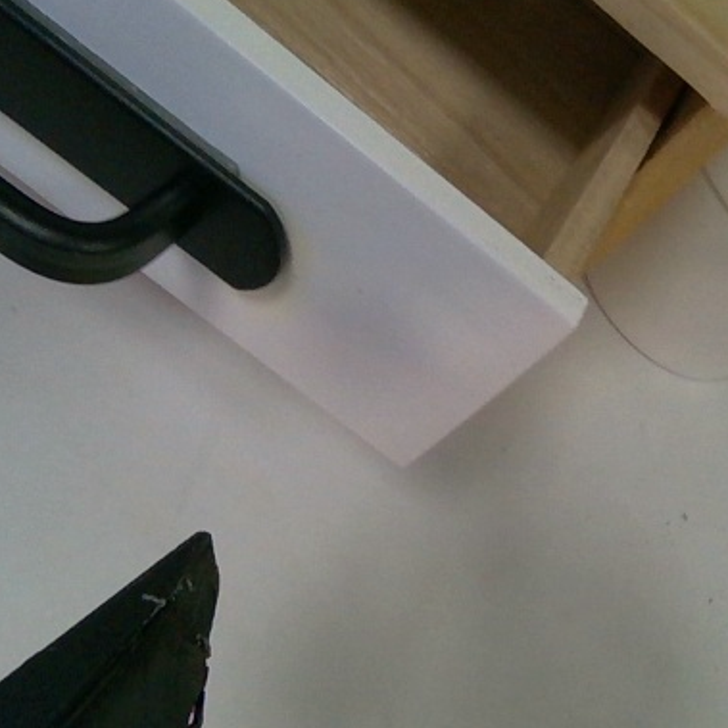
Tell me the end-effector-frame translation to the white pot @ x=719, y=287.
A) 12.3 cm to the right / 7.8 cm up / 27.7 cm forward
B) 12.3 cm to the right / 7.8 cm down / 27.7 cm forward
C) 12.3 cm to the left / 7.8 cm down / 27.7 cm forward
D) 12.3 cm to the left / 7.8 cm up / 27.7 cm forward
B

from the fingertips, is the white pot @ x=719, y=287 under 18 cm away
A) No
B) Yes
A

